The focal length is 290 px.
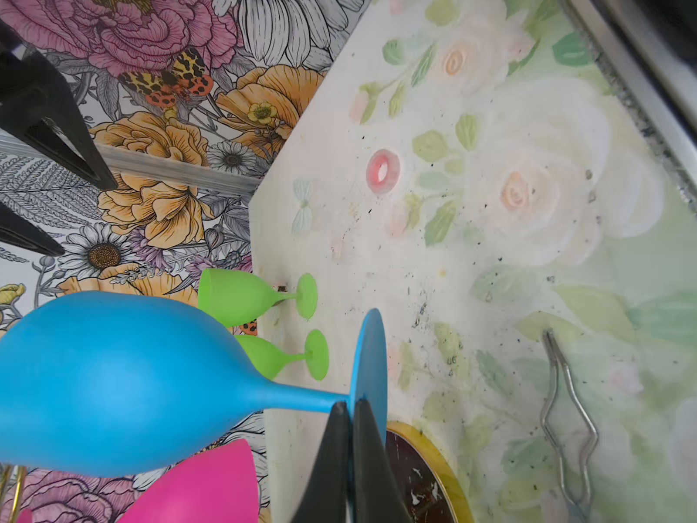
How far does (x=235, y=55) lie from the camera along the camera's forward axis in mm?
526

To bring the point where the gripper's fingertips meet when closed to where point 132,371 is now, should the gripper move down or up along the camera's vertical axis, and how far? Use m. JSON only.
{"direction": "up", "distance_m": 0.017}

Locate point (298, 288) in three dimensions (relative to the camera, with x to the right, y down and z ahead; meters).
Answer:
(-0.092, 0.046, 0.549)

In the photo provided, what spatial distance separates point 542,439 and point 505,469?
0.04 m

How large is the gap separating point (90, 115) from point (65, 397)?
718 millimetres

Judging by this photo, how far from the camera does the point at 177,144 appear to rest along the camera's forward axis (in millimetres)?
679

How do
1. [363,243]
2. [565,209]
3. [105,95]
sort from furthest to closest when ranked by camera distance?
[105,95] > [363,243] > [565,209]

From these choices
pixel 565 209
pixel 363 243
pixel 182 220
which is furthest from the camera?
pixel 182 220

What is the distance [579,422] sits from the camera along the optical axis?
0.21 metres

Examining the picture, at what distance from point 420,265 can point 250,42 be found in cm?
48.2

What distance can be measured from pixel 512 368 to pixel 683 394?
9.5 cm

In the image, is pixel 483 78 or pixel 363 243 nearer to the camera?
pixel 483 78

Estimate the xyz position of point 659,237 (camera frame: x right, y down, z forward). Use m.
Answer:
(0.191, -0.014, 0.178)

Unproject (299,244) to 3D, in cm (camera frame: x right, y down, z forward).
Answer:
(-9.2, -3.1, 55.7)

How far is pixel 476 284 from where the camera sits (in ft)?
0.89

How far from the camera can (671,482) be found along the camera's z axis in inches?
6.76

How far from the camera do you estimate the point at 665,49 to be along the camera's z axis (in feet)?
0.58

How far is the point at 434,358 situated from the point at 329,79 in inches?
17.59

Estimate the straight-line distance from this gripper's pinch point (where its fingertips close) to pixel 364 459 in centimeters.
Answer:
2.4

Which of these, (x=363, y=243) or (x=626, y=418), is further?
(x=363, y=243)

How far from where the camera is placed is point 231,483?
11.15 inches

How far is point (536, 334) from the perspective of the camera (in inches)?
9.03

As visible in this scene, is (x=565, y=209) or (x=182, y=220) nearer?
(x=565, y=209)

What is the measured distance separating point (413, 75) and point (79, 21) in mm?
511

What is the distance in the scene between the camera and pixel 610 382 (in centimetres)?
19.4

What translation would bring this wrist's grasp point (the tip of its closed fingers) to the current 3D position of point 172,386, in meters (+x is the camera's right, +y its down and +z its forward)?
(-0.053, -0.013, -0.005)

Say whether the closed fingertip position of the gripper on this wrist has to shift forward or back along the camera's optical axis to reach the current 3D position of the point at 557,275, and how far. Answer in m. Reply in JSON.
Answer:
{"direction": "forward", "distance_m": 0.124}
